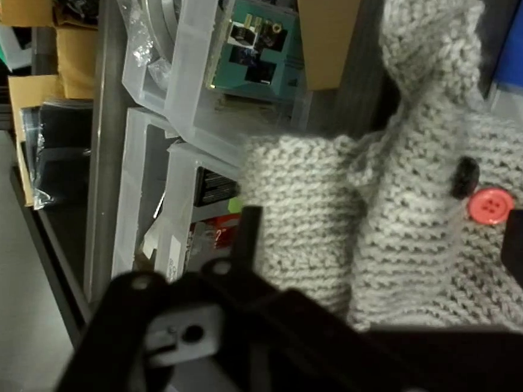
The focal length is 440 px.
In terms of the image's left and right, which way does the red button go to reach the grey knitted cloth at pixel column 374, row 243?
Answer: Left
width of the red button more than 0.9 cm? (Y/N)
Answer: Y
